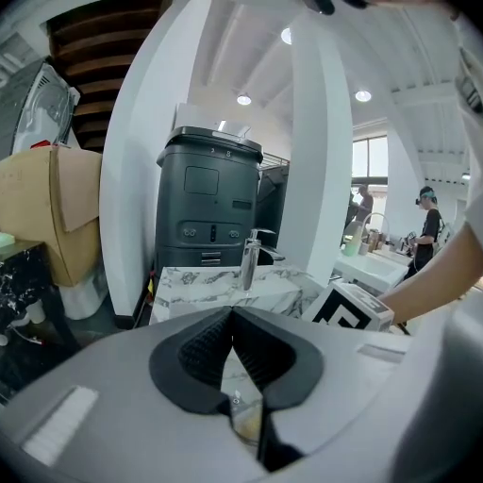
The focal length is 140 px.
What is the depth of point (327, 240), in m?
0.550
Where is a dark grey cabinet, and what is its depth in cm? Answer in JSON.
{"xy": [208, 203], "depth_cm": 66.3}
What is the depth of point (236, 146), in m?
0.626
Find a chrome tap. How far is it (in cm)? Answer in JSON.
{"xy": [249, 262], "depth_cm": 36.1}
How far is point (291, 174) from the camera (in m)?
0.651
